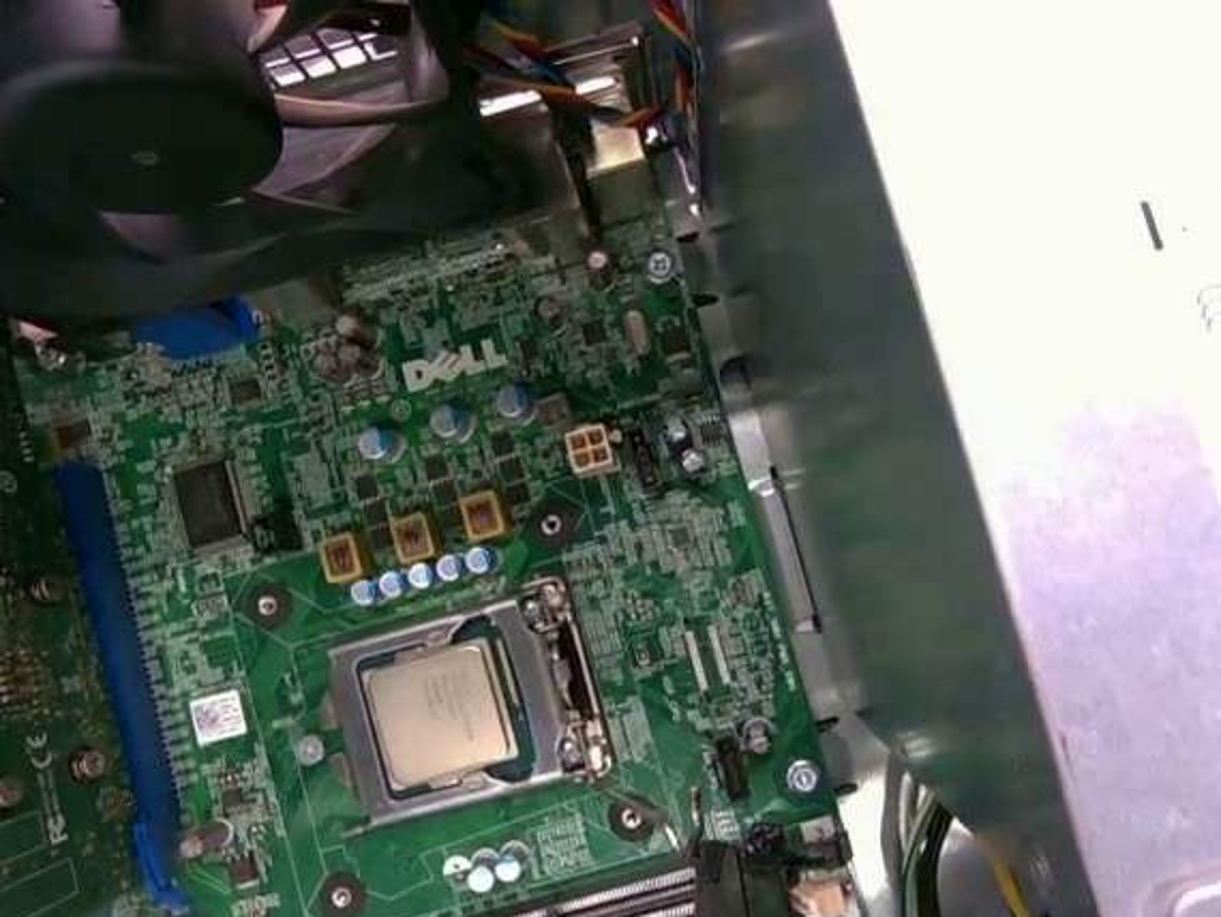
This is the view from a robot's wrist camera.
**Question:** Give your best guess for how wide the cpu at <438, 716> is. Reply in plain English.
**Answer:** That'd be about 1.3 in.

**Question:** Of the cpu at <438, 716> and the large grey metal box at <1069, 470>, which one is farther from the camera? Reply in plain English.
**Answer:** Probably the cpu.

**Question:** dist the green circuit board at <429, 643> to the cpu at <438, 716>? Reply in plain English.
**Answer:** Close to 0.7 in.

